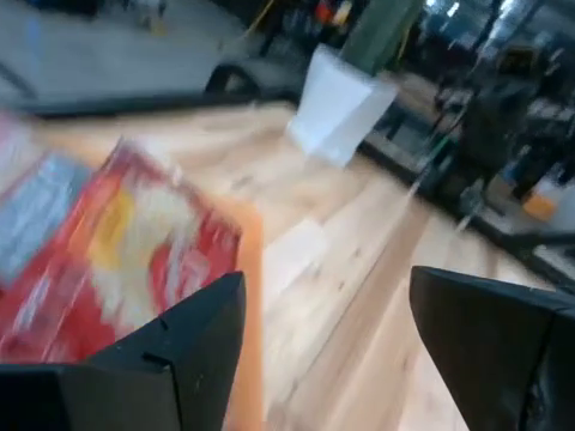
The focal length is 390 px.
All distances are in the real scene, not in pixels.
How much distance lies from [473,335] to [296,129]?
1.876ft

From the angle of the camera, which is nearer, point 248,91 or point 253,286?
point 253,286

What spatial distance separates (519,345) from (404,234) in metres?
0.529

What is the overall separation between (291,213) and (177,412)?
40.0 centimetres

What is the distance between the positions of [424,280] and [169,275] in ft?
0.568

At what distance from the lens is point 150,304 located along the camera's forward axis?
209mm

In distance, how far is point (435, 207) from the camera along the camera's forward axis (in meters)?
0.717

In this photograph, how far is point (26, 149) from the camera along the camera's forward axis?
0.246 meters

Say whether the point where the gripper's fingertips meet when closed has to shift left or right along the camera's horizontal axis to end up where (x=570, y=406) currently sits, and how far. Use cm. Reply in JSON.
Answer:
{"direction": "right", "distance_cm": 2.6}

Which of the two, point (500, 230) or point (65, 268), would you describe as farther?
point (500, 230)

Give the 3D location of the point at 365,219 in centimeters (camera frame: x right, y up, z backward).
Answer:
(11.1, -0.6, -54.7)

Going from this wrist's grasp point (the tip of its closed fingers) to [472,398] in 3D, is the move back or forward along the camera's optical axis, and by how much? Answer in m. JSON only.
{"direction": "back", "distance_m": 0.035}

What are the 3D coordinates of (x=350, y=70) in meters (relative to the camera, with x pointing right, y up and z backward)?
(0.097, 0.223, -0.594)

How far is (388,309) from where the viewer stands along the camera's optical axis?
407mm

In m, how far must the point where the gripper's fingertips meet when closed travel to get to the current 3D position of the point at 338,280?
0.304

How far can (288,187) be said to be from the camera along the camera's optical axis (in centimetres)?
50.8

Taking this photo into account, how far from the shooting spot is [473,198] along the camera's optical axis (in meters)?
0.685

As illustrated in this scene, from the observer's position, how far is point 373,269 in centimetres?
45.5

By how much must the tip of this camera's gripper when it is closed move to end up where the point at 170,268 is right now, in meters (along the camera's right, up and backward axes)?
(-0.081, -0.012, -0.125)

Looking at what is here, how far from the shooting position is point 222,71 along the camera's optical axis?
651mm

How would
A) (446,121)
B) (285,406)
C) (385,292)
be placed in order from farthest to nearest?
(446,121), (385,292), (285,406)

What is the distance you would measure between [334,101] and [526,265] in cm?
44.9

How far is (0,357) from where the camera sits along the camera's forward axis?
14.7 centimetres

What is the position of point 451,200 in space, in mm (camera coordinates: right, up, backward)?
(295, 27, -695)

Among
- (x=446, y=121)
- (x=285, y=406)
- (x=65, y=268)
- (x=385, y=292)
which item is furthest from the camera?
(x=446, y=121)

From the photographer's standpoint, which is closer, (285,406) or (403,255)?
(285,406)
